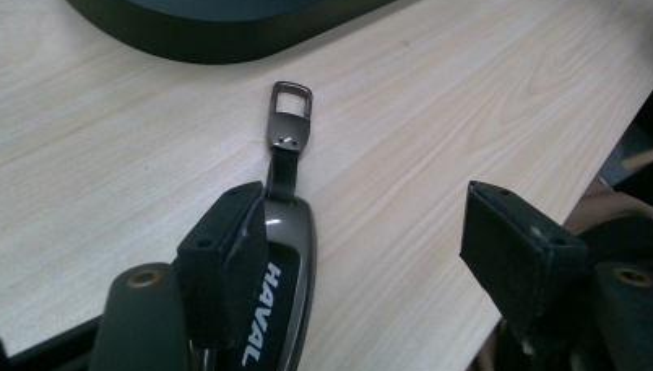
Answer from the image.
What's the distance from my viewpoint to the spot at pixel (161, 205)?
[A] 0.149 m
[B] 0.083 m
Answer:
[A] 0.149 m
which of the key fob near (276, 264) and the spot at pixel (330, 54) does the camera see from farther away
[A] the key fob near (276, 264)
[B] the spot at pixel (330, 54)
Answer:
[B] the spot at pixel (330, 54)
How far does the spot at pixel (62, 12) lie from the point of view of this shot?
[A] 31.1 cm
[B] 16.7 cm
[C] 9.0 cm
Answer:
[B] 16.7 cm
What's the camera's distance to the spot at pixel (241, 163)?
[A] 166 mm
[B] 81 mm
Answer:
[A] 166 mm
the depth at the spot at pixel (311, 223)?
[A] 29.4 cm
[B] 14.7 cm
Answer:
[B] 14.7 cm
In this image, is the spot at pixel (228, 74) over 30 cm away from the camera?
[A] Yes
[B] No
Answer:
[B] No
